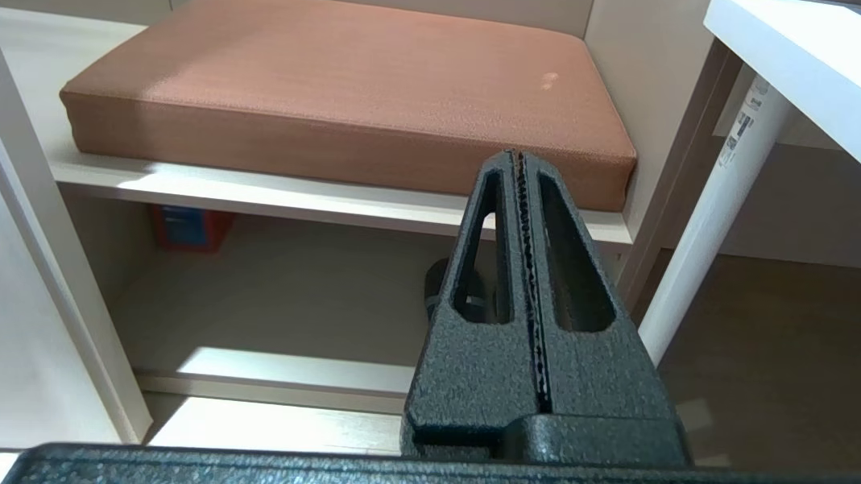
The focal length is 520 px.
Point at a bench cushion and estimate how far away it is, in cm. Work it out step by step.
Pixel: (335, 72)
Edges: (93, 63), (623, 124)
Size in the image = √((623 − 93)² + (124 − 63)²) = 533 px
True size ≈ 67.8 cm
Distance = focal length × true size ÷ size in the image = 520 × 67.8 ÷ 533 = 66.1 cm
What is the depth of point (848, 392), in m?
1.028
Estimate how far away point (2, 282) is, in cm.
55.1
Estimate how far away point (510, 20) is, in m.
0.986
